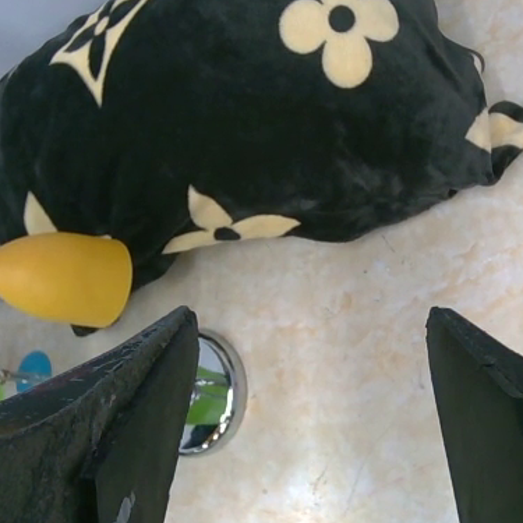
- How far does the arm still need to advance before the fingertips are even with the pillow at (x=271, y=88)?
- approx. 32.4 cm
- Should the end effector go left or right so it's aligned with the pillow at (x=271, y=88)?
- left
